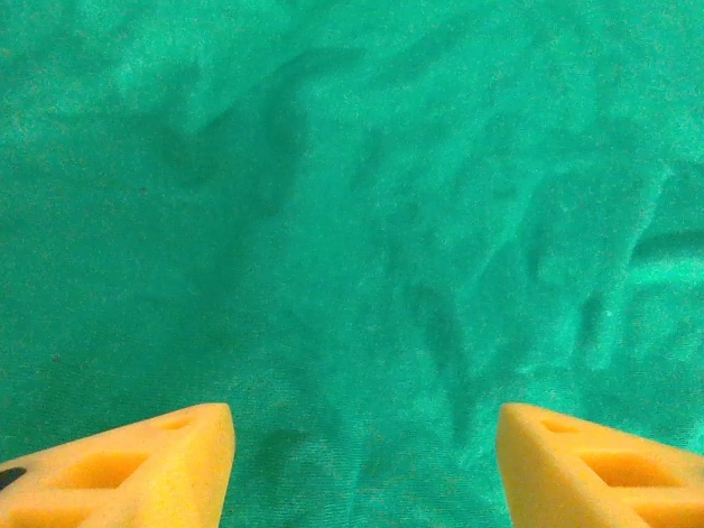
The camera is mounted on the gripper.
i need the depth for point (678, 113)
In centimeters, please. 19.6 centimeters
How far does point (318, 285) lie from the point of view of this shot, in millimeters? 135 millimeters
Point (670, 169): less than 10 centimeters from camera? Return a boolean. False
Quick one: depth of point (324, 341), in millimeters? 133 millimeters
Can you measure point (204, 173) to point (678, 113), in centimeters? 20.7 centimeters
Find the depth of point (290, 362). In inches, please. 5.1 inches
